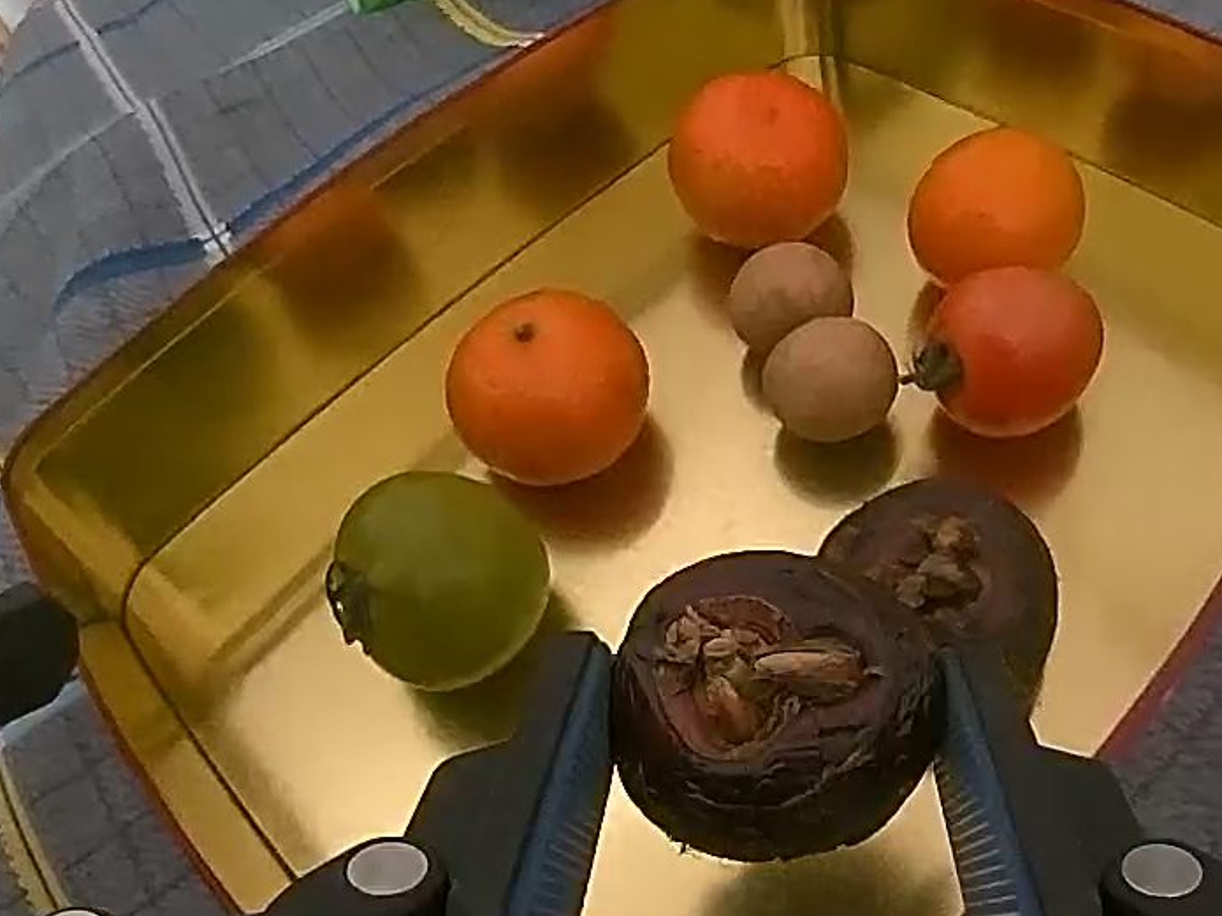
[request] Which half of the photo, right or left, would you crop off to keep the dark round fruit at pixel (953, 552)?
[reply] left
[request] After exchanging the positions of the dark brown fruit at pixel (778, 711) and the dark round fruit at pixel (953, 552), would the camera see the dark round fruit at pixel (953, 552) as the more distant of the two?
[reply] no
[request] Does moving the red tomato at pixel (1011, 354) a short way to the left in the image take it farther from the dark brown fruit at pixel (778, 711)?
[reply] no
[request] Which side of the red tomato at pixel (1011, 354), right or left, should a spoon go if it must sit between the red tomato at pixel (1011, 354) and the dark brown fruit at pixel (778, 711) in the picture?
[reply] left
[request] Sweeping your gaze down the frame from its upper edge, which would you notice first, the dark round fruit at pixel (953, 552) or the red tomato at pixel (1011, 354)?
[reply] the red tomato
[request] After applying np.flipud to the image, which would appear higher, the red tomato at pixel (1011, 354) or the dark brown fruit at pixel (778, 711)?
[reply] the dark brown fruit
